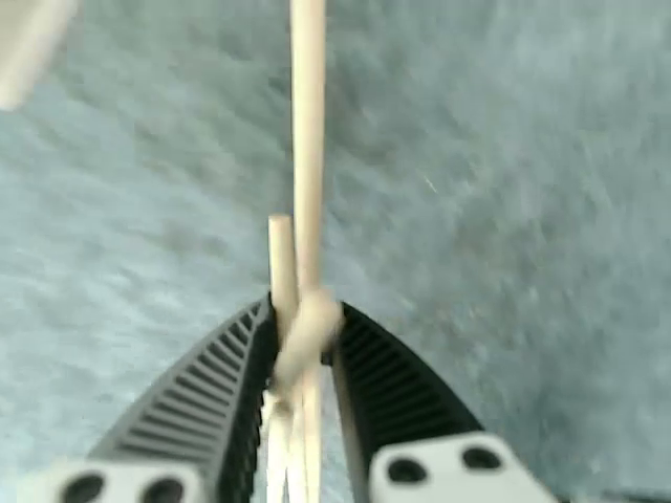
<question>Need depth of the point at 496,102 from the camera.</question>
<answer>174 millimeters</answer>
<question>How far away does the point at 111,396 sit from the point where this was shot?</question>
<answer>234 millimeters</answer>
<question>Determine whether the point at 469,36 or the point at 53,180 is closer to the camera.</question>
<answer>the point at 469,36</answer>
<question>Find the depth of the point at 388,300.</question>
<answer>204 millimeters</answer>
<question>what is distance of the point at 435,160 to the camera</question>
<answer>184 millimeters</answer>
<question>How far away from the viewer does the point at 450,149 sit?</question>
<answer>182 millimeters</answer>
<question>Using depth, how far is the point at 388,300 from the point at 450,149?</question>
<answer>67 millimeters</answer>
